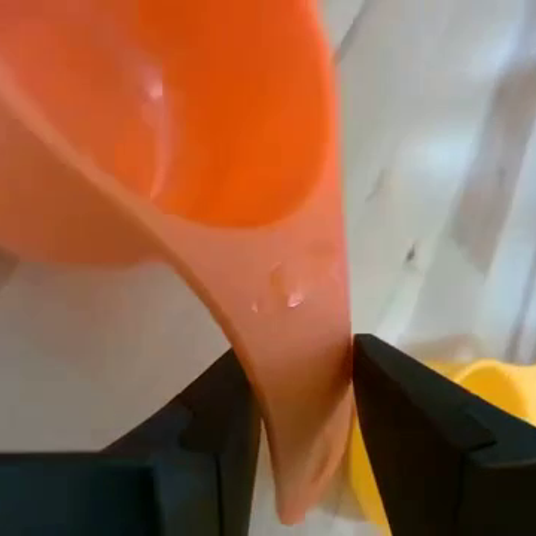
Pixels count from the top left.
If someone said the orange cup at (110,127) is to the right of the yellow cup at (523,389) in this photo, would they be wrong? yes
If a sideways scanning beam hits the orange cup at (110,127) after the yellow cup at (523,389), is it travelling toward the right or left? left
